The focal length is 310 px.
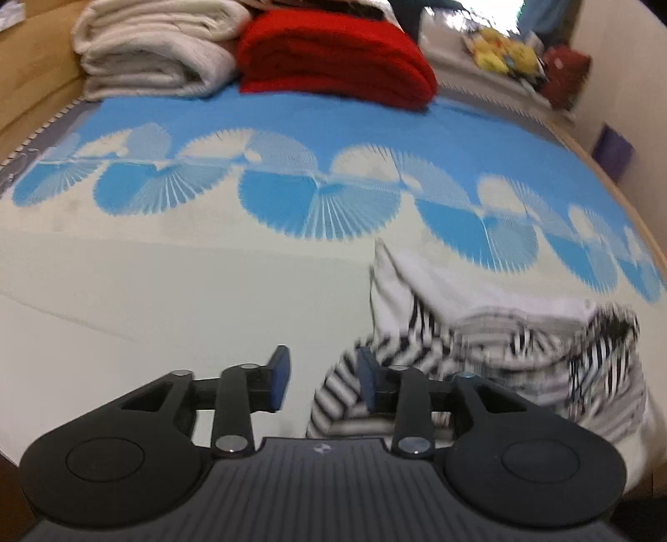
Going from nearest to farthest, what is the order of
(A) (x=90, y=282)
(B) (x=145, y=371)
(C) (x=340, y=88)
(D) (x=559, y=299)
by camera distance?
(B) (x=145, y=371), (A) (x=90, y=282), (D) (x=559, y=299), (C) (x=340, y=88)

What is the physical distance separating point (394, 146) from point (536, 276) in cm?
39.8

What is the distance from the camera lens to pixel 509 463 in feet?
0.15

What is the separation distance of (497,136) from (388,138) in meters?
0.46

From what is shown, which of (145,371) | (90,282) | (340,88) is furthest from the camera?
(340,88)

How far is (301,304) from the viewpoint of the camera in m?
0.35

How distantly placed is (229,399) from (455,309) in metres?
0.31

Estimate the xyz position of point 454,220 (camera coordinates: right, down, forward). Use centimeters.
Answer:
(21.5, -9.8, 48.7)

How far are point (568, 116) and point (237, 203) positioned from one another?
1639 millimetres

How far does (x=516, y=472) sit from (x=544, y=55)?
202.9 centimetres

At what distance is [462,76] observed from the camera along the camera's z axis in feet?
3.42

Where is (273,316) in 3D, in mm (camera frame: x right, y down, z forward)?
(-58, 42, 331)

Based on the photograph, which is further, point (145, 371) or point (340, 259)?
point (340, 259)

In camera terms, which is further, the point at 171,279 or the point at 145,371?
the point at 171,279

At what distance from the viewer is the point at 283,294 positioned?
1.152ft

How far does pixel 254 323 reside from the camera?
323 millimetres

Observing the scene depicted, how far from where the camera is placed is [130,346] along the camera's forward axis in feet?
0.92

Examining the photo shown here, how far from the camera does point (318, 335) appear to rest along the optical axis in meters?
0.32

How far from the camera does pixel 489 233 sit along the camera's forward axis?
48.3 centimetres

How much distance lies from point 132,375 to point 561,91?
179.7 cm

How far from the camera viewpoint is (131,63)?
59.1cm

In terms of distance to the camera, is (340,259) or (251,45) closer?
(340,259)

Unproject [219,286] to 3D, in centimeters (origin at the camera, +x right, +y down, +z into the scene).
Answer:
(-12.5, 1.0, 34.6)
